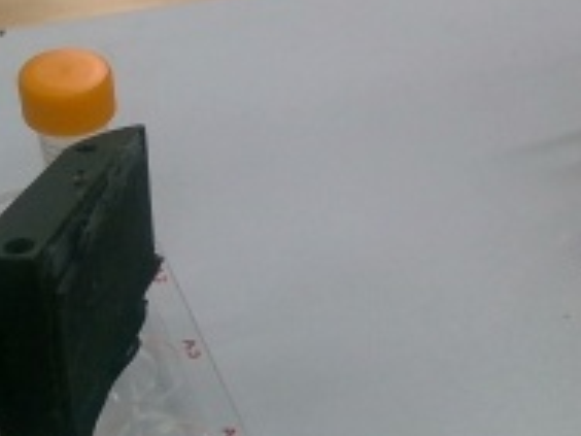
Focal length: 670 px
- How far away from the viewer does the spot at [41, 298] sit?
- About 6.7 centimeters.
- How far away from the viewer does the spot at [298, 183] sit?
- About 30.9 centimeters.
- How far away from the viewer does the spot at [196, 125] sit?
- About 33.2 centimeters.
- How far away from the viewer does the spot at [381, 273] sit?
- About 27.6 centimeters.
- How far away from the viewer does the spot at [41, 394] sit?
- About 7.1 centimeters.
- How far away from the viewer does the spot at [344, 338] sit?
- About 25.2 centimeters.
